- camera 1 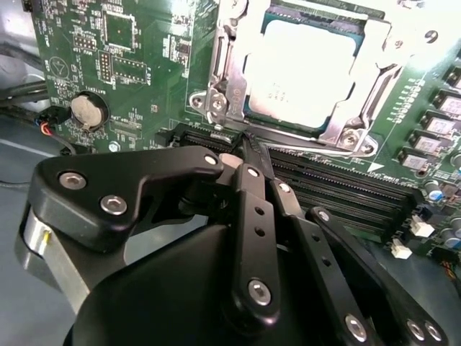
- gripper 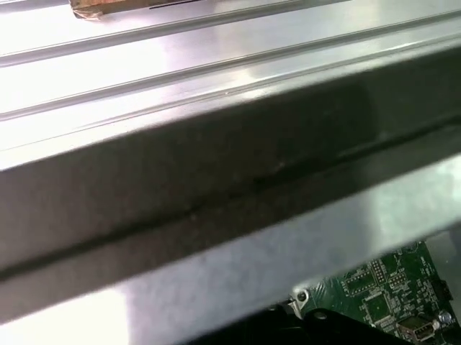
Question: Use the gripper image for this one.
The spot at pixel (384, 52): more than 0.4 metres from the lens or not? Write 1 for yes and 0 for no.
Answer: 0

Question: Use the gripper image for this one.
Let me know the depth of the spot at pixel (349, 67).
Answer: 0.223 metres

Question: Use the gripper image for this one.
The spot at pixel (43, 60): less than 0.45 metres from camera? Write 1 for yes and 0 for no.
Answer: 1

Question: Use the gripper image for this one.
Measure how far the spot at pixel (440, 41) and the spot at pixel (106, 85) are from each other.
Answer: 0.270 metres

